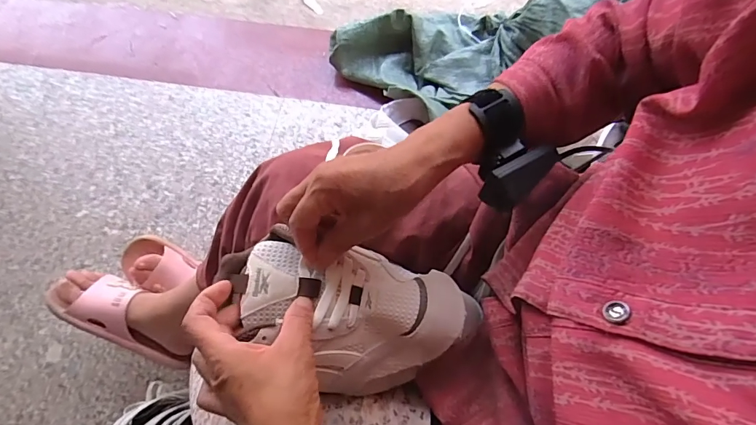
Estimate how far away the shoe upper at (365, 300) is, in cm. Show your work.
Edges: (223, 259), (471, 332)
Real span ~ 22.3 cm
Apparent span = sqrt((471 - 223)**2 + (332 - 259)**2) = 259 px
Focal length ~ 410 px
Depth = focal length * real span / apparent span = 410 * 22.3 / 259 = 35.3 cm
